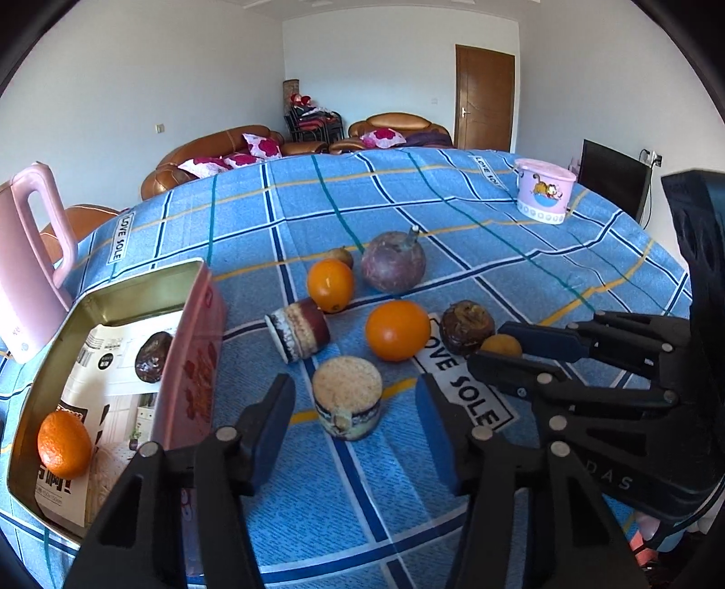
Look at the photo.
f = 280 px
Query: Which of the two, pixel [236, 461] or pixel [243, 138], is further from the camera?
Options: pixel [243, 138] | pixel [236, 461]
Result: pixel [243, 138]
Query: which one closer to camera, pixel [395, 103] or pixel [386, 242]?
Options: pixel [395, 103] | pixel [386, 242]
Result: pixel [386, 242]
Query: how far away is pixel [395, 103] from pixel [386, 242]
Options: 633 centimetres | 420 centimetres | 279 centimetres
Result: 420 centimetres
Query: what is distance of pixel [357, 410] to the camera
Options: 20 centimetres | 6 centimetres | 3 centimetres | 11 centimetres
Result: 11 centimetres
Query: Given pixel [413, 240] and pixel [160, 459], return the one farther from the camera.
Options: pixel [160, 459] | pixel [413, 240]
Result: pixel [413, 240]
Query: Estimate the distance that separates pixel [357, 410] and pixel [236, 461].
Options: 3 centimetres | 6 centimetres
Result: 6 centimetres
